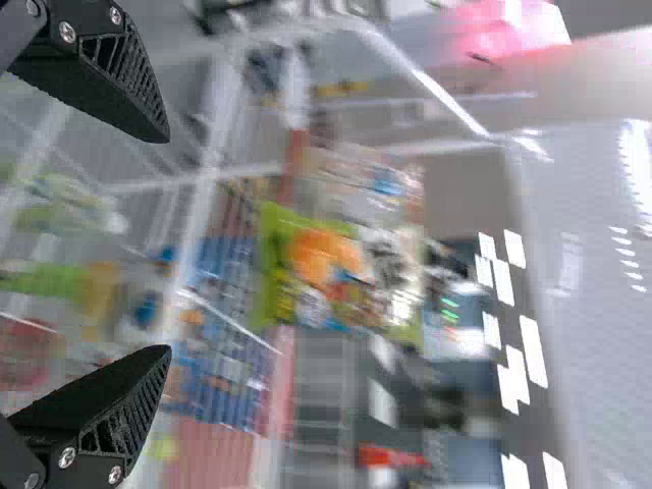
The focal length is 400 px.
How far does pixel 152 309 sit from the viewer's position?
1.738 feet

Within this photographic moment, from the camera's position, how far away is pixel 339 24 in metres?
0.490

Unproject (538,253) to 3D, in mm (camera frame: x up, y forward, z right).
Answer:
(-15, 529, 275)

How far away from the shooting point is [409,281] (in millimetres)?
549

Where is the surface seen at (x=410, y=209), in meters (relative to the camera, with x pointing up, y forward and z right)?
(0.049, 0.605, 0.119)

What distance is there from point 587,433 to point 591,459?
0.083ft

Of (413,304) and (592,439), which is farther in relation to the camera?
(413,304)

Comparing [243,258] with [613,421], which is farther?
[243,258]

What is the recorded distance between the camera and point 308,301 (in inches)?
19.52

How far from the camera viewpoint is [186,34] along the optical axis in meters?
2.221

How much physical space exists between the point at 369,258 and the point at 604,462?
1.099ft

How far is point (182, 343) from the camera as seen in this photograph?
532 mm

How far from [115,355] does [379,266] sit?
362 millimetres

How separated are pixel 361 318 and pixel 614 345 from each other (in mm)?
297

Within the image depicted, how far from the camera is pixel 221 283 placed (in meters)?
0.562

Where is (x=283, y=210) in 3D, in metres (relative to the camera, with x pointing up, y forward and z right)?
(0.041, 0.519, -0.060)

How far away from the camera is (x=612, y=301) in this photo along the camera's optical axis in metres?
0.484

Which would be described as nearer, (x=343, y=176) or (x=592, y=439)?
(x=592, y=439)

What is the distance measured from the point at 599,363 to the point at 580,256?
136 millimetres

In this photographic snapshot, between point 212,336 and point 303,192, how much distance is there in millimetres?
243

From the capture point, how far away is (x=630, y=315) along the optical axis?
18.60 inches
